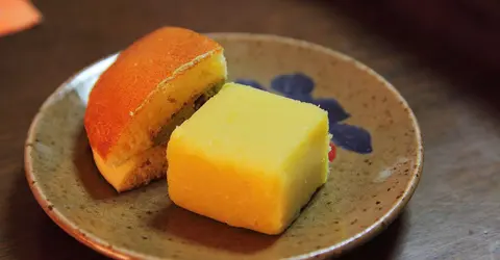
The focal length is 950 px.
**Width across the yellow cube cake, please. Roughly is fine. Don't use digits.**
five centimetres

